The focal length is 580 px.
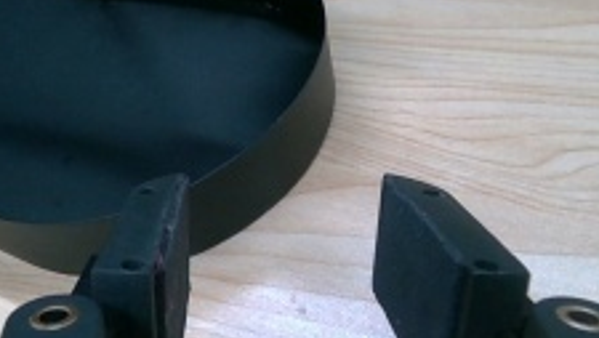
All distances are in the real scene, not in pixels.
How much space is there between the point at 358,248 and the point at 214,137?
0.071m

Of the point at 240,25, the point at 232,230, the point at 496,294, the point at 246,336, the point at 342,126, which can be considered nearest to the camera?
the point at 496,294

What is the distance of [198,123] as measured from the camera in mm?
220

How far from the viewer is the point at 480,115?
0.203 metres

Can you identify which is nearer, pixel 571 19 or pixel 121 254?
pixel 121 254

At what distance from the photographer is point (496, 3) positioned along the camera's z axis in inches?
9.53

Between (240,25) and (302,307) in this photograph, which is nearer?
(302,307)

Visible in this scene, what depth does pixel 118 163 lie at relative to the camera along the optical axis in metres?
0.212

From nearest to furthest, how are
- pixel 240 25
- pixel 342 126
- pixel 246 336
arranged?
pixel 246 336 → pixel 342 126 → pixel 240 25

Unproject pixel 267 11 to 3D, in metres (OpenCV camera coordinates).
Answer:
(-0.015, -0.069, 0.258)

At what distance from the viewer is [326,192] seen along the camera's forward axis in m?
0.192

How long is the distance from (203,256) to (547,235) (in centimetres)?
10.1

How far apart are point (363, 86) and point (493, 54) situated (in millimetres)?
48

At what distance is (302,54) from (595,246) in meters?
0.126

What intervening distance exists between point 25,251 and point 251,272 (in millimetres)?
76

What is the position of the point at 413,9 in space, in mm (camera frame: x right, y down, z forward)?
(46, -65, 249)

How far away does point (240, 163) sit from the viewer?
0.547ft

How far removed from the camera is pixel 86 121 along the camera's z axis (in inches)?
9.14

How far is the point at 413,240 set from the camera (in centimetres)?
9.2

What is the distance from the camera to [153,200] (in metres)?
0.093

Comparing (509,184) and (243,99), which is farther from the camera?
(243,99)

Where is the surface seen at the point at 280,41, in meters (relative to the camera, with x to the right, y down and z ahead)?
(-0.008, -0.053, 0.245)

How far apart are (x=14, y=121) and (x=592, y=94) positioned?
22.2cm
